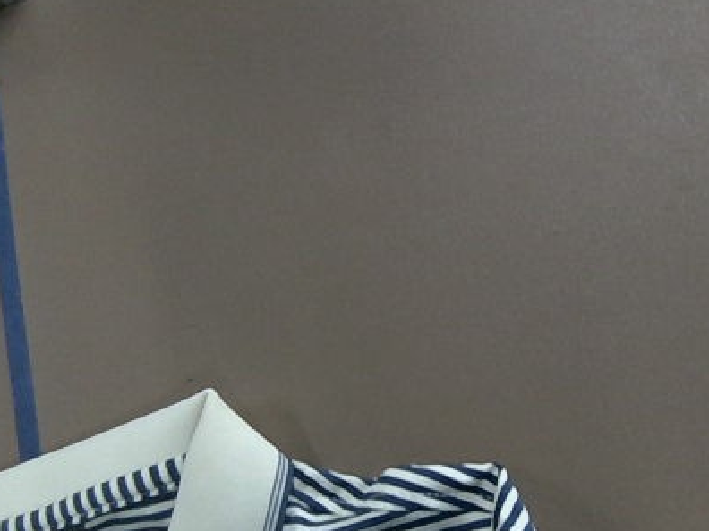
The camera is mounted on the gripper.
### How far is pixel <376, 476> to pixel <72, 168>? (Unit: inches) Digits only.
7.4

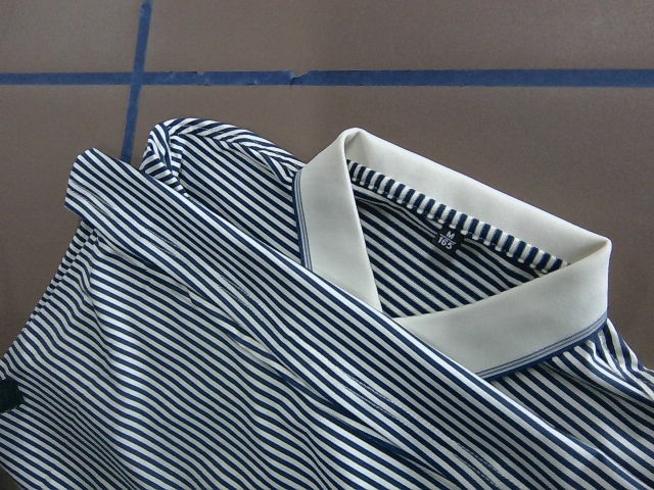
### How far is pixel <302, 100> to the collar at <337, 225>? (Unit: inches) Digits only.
3.5

